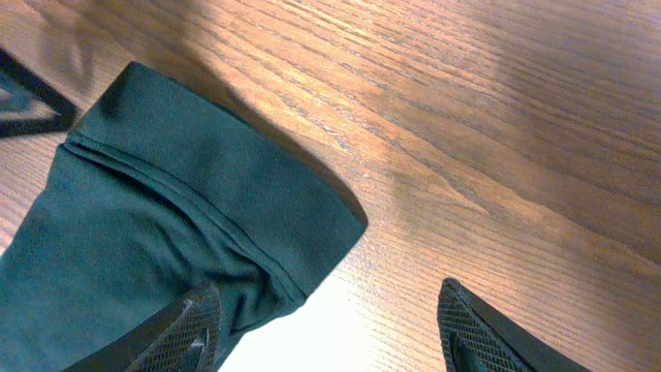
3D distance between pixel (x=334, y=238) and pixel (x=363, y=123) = 9 cm
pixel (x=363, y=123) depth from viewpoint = 24 cm
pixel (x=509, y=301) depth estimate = 22 cm
